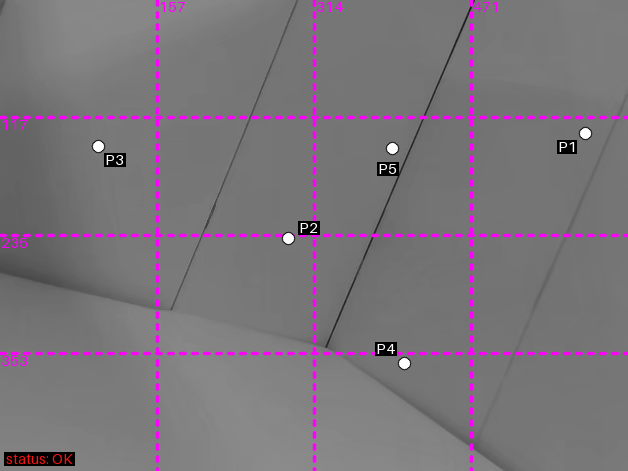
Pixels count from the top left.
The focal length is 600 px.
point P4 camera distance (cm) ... 113.4
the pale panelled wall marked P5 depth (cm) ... 124.6
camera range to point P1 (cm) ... 100.8
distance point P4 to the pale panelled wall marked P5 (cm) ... 43.9
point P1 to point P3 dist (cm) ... 78.0
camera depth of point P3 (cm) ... 87.7
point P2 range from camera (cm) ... 114.1
